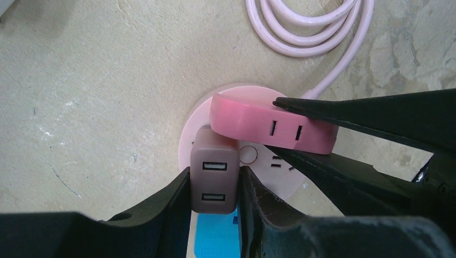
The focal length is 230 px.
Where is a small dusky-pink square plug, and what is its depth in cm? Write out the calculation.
Position in the image: (214, 167)
Opposite edges: (190, 169), (239, 170)
Size in pixels = √((239 − 190)² + (170 − 169)²) = 49 px
Actual size ≈ 2.5 cm
Depth = focal length × actual size ÷ size in pixels = 230 × 2.5 ÷ 49 = 11.7 cm
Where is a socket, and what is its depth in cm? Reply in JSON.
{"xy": [191, 125], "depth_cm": 16.3}
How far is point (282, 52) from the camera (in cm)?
18.2
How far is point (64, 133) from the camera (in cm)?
17.3
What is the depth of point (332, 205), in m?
0.227
